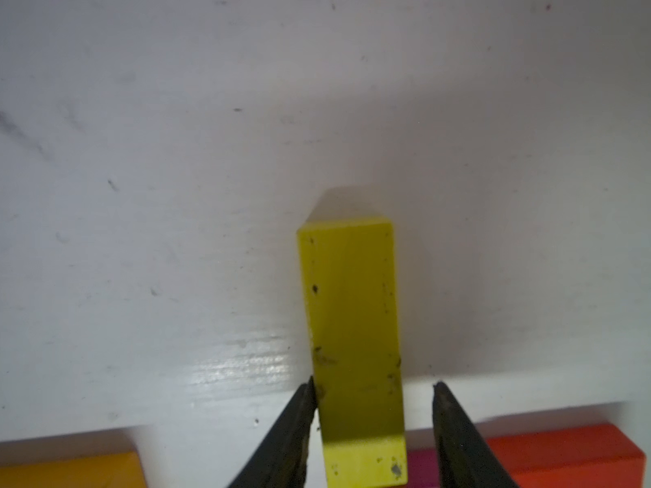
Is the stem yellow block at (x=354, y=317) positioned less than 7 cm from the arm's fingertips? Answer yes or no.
Yes.
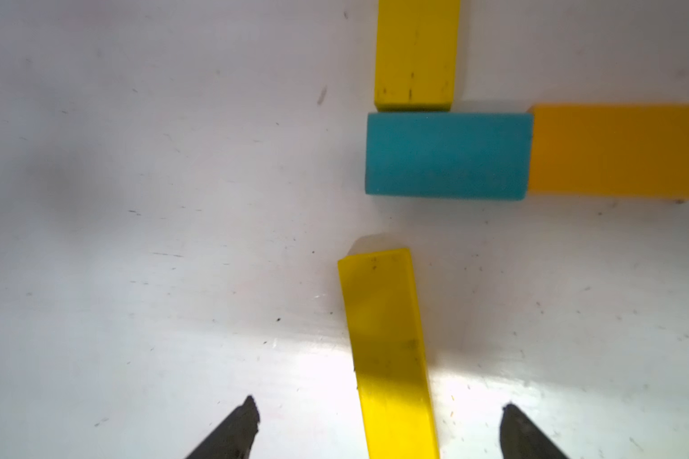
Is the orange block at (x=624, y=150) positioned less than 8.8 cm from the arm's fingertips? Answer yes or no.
No.
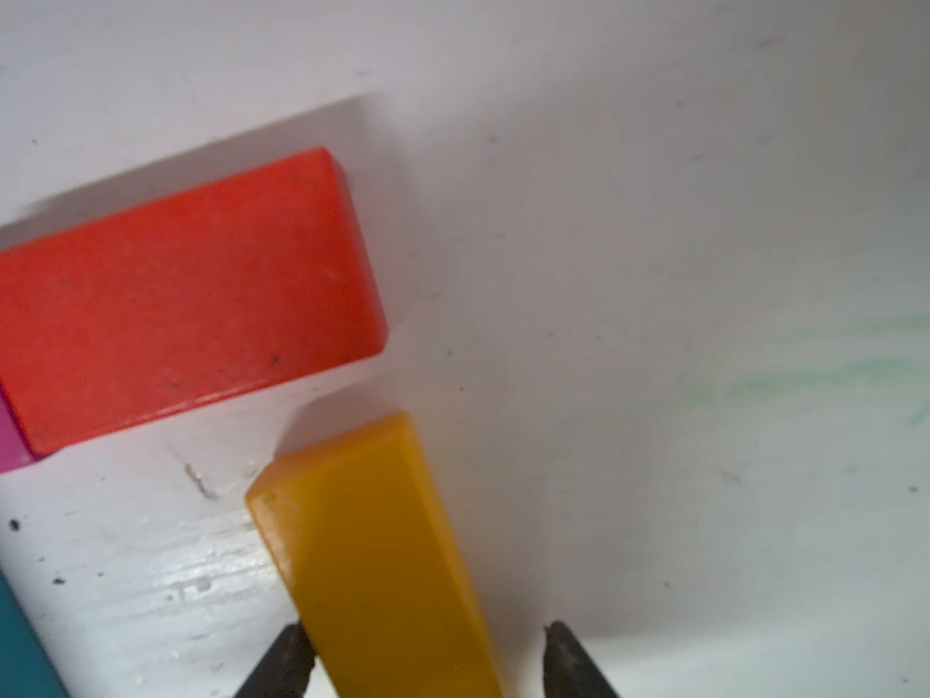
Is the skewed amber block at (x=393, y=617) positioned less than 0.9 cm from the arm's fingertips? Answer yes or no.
No.
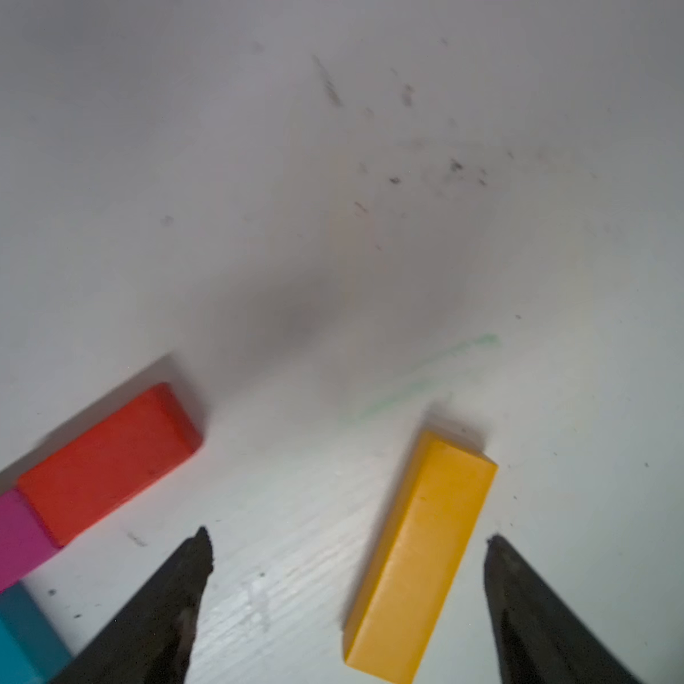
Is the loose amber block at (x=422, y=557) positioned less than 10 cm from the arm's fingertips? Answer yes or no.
Yes.
